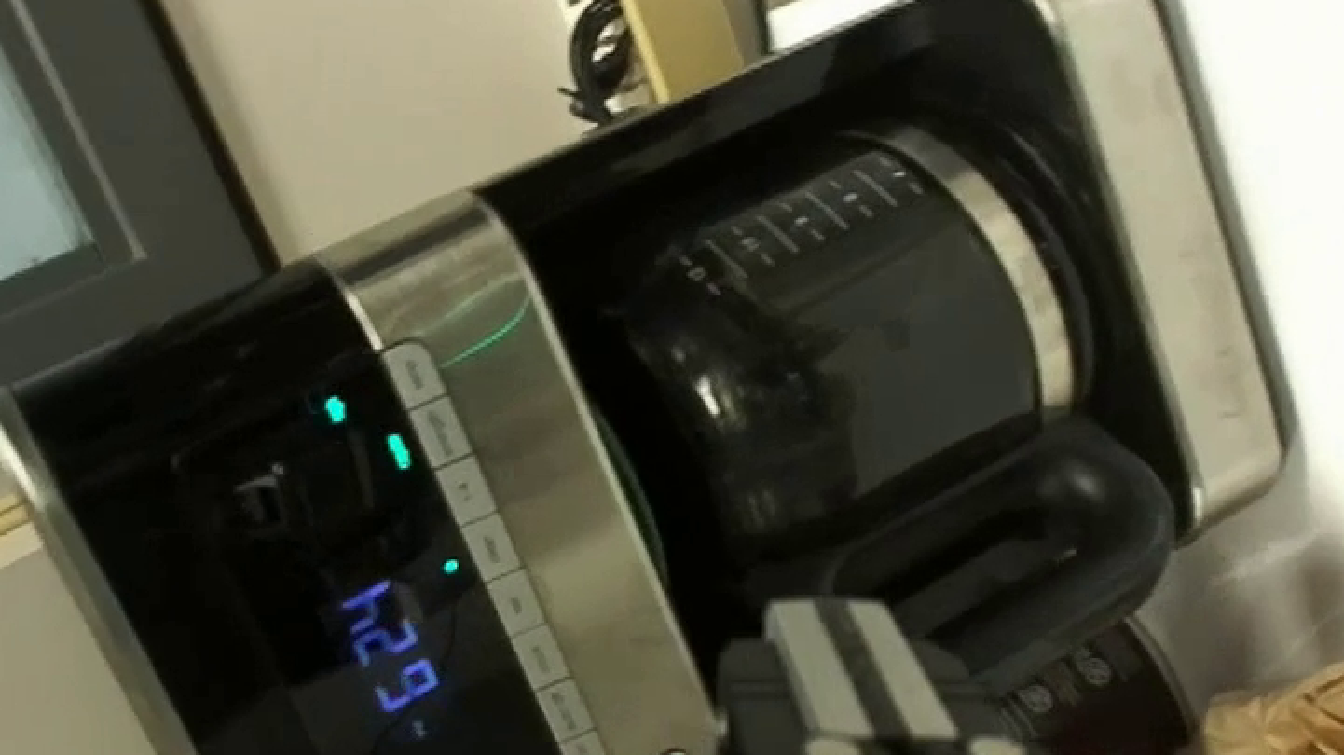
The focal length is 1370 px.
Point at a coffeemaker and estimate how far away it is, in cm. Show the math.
Pixel: (817, 345)
Opposite edges: (129, 696), (1224, 222)
Apparent span = √((1224 - 129)² + (696 - 222)²) = 1193 px
True span ≈ 33.7 cm
Distance from the camera = focal length · true span / apparent span = 1370 · 33.7 / 1193 = 38.7 cm
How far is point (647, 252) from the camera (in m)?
0.40
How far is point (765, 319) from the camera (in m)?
0.40
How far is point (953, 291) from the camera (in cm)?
40.4
